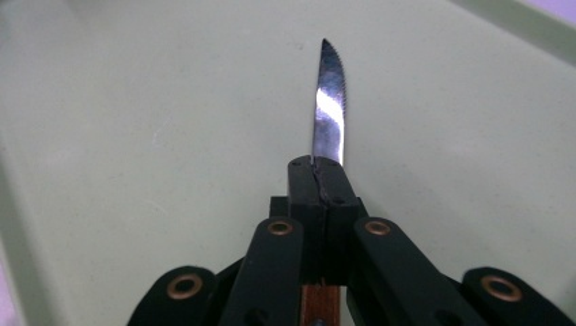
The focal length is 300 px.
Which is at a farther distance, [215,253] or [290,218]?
[215,253]

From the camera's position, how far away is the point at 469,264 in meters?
0.11

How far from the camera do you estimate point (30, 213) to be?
0.494 feet

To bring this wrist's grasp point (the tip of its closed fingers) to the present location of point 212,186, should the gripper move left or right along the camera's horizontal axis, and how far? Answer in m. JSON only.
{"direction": "left", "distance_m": 0.045}

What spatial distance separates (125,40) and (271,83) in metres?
0.11

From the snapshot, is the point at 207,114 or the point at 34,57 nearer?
the point at 207,114

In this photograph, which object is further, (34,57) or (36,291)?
(34,57)

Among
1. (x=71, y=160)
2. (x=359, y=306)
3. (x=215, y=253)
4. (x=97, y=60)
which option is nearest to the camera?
(x=359, y=306)

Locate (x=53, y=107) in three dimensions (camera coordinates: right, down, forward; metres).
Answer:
(-0.143, -0.033, 0.179)

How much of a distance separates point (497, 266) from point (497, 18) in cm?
12.7

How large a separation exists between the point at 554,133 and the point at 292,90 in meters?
0.12

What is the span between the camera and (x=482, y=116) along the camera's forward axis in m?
0.14

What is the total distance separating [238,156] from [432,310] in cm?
11.5

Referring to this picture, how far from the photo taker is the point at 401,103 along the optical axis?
147 mm

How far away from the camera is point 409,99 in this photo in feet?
0.48

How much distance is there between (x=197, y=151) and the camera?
0.502 ft

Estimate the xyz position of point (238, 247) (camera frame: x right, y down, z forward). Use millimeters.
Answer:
(-22, 37, 129)

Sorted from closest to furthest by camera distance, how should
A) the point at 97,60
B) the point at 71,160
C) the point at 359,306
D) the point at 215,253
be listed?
the point at 359,306 < the point at 215,253 < the point at 71,160 < the point at 97,60

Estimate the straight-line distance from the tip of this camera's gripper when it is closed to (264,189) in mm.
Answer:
34

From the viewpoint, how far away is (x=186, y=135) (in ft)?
0.52

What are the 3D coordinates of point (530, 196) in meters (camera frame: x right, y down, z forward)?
(0.100, 0.014, 0.120)

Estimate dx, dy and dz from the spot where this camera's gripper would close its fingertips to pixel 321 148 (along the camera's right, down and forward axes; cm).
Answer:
(0.7, -1.3, 2.9)

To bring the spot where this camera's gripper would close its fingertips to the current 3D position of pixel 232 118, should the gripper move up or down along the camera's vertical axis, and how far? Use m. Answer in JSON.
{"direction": "up", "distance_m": 0.030}

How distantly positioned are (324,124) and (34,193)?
6.17 inches

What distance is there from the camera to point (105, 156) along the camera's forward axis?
0.523 ft

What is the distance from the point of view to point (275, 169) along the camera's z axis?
0.469 ft

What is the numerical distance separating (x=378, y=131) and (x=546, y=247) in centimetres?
7.9
